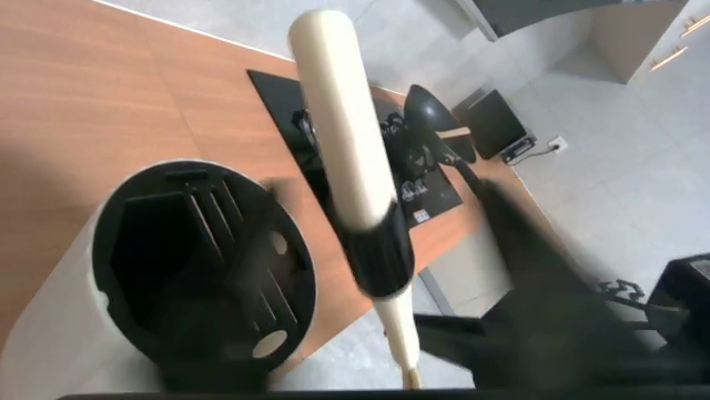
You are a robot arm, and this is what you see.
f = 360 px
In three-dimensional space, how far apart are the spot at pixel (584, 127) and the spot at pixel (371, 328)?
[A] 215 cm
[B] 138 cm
B

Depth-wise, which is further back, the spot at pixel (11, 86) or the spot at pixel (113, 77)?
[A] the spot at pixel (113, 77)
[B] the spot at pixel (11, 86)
A

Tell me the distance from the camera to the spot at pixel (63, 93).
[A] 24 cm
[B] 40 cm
B

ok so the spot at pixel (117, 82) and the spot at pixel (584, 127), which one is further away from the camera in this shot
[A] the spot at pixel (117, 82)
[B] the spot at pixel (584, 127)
B

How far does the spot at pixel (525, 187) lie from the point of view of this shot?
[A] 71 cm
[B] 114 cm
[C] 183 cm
C

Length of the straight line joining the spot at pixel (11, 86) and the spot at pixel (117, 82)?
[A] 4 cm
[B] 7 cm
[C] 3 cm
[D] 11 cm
D

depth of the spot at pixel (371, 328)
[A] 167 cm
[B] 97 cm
A

